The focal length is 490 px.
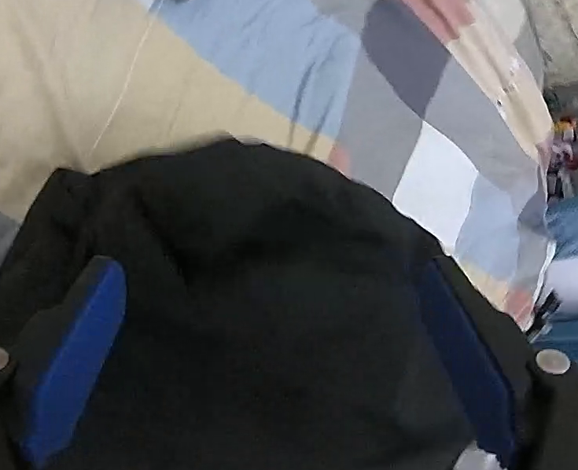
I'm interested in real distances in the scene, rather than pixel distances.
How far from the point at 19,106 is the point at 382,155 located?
46.4 cm

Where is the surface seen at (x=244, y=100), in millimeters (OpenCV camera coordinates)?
(-45, -135, 475)

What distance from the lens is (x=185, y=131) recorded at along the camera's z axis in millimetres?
428

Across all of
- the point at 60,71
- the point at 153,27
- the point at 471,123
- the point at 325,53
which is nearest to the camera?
the point at 60,71

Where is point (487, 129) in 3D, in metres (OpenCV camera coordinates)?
(0.375, -0.185, 0.840)

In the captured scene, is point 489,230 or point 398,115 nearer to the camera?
point 398,115

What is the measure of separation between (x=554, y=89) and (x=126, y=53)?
4.662 ft

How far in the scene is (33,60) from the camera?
320mm

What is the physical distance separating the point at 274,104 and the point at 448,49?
16.52 inches

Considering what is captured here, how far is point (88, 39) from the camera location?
0.357m

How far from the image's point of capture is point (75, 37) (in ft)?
1.139

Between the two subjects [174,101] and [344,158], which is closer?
[174,101]

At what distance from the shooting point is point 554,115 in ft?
4.543

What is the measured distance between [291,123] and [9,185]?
1.001 ft

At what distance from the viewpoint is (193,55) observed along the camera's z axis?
0.433 m

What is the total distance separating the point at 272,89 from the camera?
50.1 centimetres

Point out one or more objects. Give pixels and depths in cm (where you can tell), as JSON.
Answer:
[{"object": "black garment", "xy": [268, 326]}, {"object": "patchwork bedcover", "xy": [1, 35], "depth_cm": 29.7}]

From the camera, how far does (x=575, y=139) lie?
59.38 inches
